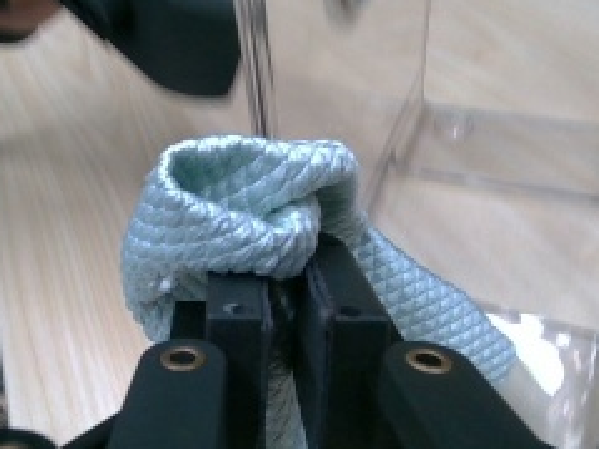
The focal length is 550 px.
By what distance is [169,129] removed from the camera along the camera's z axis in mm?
261

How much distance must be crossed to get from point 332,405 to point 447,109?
0.201 metres

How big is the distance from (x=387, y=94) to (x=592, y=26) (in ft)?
0.344

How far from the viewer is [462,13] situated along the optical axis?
0.996 ft

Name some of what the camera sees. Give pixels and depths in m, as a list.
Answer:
- cloth (251, 204): 0.089 m

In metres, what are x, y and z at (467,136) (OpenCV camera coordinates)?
(0.068, -0.036, 0.238)

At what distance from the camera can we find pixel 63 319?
190 millimetres

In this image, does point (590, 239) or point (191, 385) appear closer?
point (191, 385)

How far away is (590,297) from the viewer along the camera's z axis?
0.599 ft

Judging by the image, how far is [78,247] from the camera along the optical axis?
213mm

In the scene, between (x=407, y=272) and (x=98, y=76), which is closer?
(x=407, y=272)

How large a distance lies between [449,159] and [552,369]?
0.305 ft

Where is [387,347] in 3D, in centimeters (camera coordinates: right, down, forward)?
(1.1, 1.6, 7.4)

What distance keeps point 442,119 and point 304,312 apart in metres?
0.182

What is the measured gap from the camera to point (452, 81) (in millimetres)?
265

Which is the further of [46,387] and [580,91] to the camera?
[580,91]

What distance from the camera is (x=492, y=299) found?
184mm

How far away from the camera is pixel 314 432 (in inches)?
3.01
